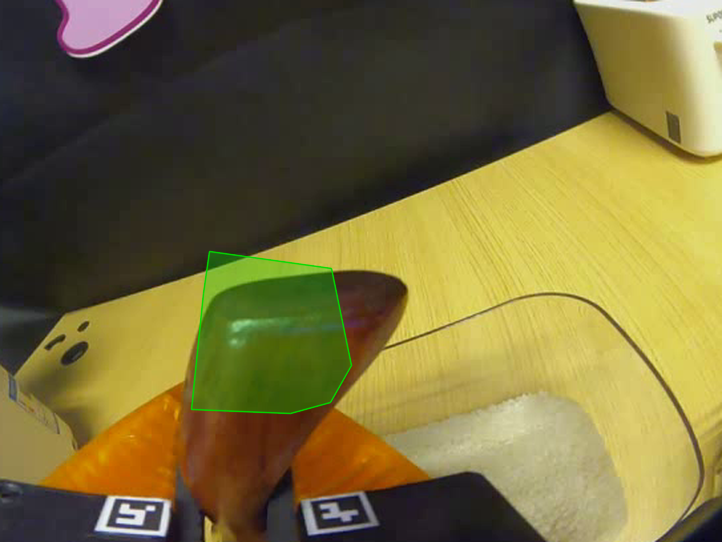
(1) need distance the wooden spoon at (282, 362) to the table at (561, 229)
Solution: 38.6 centimeters
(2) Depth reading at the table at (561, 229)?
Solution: 38.5 centimeters
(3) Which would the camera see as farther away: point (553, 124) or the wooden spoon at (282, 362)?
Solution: point (553, 124)
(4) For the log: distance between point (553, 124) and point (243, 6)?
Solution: 39.5 centimeters
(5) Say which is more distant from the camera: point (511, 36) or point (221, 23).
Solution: point (511, 36)
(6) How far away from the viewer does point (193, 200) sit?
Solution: 45.7 centimeters
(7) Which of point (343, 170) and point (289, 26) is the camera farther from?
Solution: point (343, 170)
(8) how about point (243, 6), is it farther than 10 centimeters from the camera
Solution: yes
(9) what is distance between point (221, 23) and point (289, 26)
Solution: 6.2 centimeters
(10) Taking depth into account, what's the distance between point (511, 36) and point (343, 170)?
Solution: 25.8 centimeters
